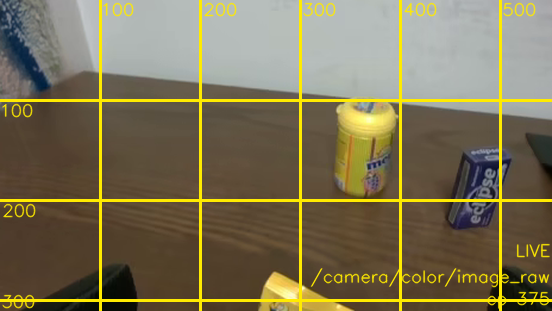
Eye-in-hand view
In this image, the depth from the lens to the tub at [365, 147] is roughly 355 mm.
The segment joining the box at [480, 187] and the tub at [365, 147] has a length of 105 mm.
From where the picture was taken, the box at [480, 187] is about 321 mm away.
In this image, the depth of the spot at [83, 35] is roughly 729 mm.
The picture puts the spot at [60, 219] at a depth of 376 mm.
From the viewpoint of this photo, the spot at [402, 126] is 524 mm away.
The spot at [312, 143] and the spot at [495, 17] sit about 307 mm from each other.
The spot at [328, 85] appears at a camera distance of 633 mm.
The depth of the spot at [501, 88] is 545 mm.
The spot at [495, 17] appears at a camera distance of 498 mm.
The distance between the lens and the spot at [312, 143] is 489 mm.
